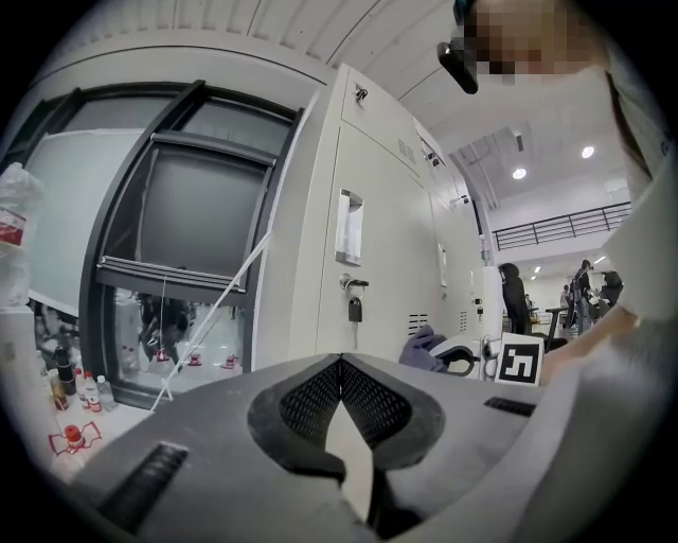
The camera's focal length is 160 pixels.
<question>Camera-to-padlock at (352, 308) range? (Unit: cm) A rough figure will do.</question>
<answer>16 cm.</answer>
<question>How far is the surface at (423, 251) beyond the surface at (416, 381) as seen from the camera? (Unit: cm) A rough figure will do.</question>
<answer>26 cm.</answer>
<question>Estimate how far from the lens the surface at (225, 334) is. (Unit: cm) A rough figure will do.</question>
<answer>78 cm.</answer>
